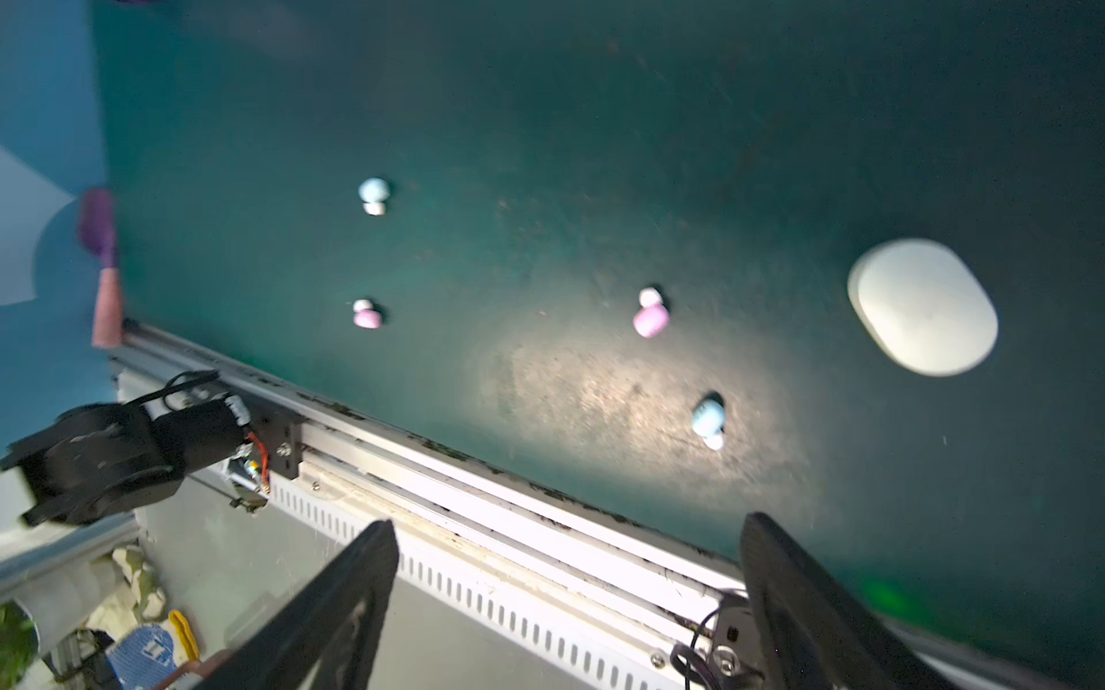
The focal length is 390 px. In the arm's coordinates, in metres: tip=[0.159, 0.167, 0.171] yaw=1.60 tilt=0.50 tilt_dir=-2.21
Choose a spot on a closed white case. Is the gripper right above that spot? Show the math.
Closed white case: pixel (925, 306)
Where the gripper would land: (661, 366)
Error right in the image ≈ 0.116 m
Error up in the image ≈ 0.046 m
Image right, in the arm's axes = (cos(yaw), sin(yaw)) = (cos(1.60), sin(1.60)) = (-0.029, 1.000)
Image up, in the arm's axes = (-sin(yaw), cos(yaw)) = (-1.000, -0.029)
Move = error right × image right + error up × image up = 0.116 × (-0.029, 1.000) + 0.046 × (-1.000, -0.029) = (-0.049, 0.115) m
New position = tip + move = (0.159, 0.167) + (-0.049, 0.115) = (0.110, 0.282) m
Length of the move = √((-0.049)² + 0.115²) = 0.125 m
Lined up (within 0.02 m)? 0.125 ≥ 0.02, so no
